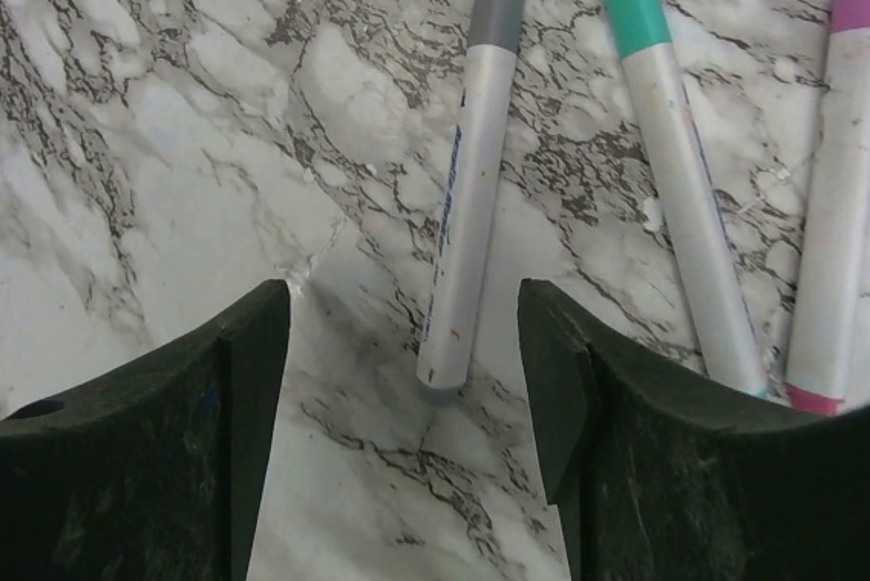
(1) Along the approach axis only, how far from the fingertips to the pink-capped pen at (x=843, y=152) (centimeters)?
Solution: 1.8 cm
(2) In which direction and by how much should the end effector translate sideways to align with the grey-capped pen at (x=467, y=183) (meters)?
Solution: Right by 0.016 m
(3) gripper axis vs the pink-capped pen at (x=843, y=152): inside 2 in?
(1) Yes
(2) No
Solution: 2
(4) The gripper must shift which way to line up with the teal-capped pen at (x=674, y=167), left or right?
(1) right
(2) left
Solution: 1
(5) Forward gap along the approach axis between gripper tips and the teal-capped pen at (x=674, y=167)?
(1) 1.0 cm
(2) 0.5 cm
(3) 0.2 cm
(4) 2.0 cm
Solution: 4
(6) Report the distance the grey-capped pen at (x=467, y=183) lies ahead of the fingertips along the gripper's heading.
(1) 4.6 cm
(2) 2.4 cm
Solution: 2
